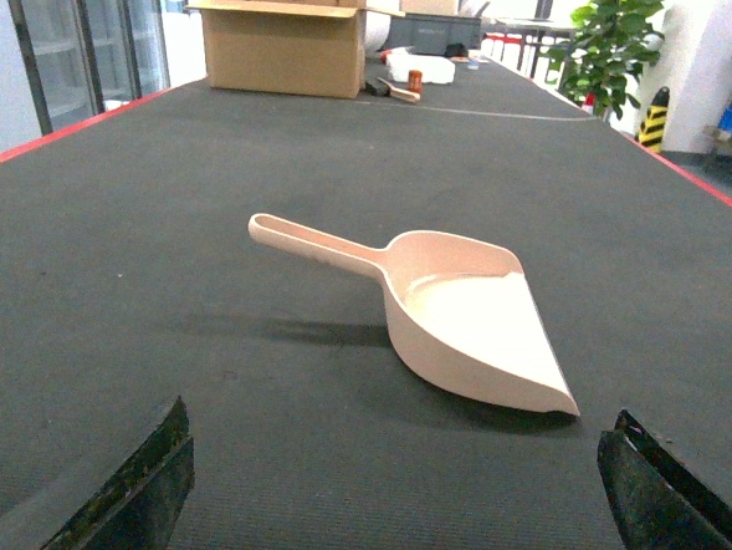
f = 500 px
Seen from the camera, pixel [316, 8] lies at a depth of one thousand three hundred ninety-three millimetres.
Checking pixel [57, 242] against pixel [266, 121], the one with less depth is pixel [57, 242].
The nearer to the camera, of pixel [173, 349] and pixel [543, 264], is pixel [173, 349].
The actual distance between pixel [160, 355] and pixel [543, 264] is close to four hundred fifty-two millimetres.
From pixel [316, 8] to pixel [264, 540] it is one thousand four hundred twenty-five millimetres.
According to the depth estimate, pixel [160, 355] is four hundred twenty-one millimetres from the camera.
